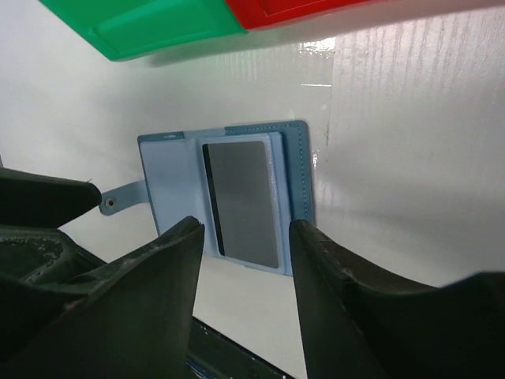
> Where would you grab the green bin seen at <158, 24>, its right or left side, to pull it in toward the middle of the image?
right
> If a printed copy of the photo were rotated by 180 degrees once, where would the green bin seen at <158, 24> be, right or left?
right
